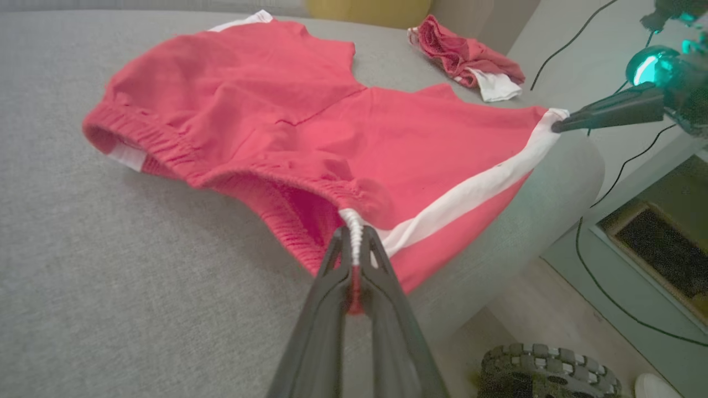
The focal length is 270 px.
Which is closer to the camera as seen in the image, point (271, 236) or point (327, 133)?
point (271, 236)

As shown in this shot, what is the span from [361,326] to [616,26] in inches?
39.89

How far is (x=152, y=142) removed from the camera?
0.477ft

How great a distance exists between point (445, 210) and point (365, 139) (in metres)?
0.111

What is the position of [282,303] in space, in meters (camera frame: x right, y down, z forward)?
(-0.042, 0.055, 0.161)

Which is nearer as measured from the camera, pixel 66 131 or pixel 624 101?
pixel 66 131

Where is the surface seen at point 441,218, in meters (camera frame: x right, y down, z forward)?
(0.049, 0.004, 0.152)

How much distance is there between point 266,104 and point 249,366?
0.183m

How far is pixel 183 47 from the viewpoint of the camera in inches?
8.08

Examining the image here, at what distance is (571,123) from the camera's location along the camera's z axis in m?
0.245

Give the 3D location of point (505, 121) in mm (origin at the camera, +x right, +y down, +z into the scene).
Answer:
(154, -92, 272)

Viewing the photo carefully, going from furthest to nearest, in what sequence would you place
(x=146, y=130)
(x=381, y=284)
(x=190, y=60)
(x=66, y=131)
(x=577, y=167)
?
(x=577, y=167)
(x=190, y=60)
(x=66, y=131)
(x=146, y=130)
(x=381, y=284)

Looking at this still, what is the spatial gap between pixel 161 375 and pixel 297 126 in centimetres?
18.6

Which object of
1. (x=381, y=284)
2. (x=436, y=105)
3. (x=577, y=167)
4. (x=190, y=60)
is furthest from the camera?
(x=577, y=167)

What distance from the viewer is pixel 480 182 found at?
0.173 meters

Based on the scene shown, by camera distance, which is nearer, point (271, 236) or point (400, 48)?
point (271, 236)

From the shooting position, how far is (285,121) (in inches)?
8.50

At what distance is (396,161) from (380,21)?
0.641 meters

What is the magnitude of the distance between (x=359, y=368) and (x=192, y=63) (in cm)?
25.4

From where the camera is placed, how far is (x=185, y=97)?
0.188 meters

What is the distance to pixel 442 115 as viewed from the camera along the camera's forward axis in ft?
0.901

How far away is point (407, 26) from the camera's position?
29.21 inches

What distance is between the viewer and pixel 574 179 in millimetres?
380
